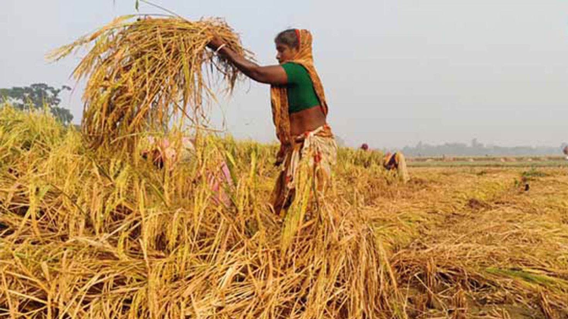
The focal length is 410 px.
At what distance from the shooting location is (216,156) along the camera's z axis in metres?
2.33

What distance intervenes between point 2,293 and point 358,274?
1547mm

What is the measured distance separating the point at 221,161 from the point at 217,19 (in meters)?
0.87

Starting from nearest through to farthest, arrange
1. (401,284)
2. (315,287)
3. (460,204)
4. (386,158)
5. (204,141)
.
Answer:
1. (315,287)
2. (204,141)
3. (401,284)
4. (460,204)
5. (386,158)

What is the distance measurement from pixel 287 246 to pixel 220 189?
0.54 meters

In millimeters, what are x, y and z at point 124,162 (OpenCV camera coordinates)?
(-965, 18, 2465)

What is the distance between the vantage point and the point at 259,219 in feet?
6.81

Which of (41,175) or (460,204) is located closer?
(41,175)

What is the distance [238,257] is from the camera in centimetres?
191

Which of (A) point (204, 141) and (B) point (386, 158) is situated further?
(B) point (386, 158)

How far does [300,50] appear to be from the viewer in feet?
8.36

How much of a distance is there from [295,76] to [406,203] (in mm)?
4538

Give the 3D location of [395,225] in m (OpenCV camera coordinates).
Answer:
(1.25, 0.74, 4.55)

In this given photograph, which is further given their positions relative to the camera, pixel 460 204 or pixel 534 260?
pixel 460 204

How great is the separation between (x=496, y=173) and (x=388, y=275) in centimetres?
1517

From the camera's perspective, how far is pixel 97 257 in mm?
1908

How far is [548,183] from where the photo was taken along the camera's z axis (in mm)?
10852

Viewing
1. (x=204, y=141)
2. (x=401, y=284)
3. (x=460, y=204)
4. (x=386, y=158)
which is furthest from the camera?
(x=386, y=158)

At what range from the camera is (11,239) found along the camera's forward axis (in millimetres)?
2111

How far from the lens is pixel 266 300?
1.78 m

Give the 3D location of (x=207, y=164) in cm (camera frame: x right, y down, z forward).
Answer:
(-44, 3, 233)

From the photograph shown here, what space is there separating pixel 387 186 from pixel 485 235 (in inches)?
219

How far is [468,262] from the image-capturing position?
9.54 ft
